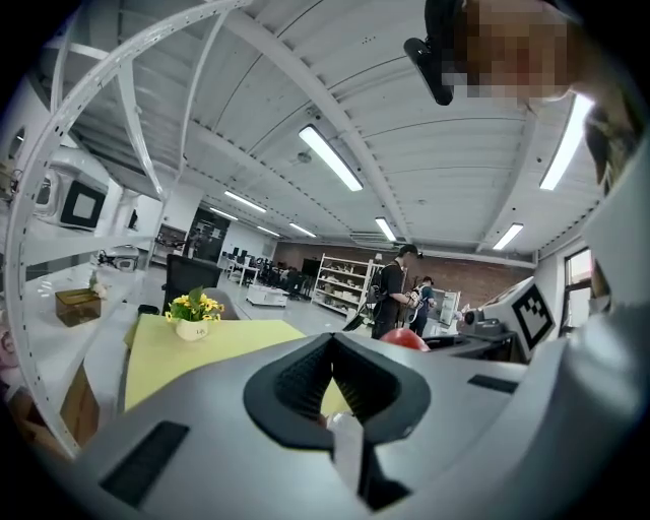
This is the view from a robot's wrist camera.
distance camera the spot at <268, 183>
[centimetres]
Roughly 332.8 cm.
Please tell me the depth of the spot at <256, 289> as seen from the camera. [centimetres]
Approximately 348.7 cm.
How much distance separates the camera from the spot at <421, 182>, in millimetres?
Roughly 2102 mm from the viewpoint.
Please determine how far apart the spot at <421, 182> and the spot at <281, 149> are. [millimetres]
About 2363 mm apart.
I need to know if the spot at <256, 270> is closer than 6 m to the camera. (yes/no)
Yes
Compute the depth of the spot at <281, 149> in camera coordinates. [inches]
Maybe 86.6 in.
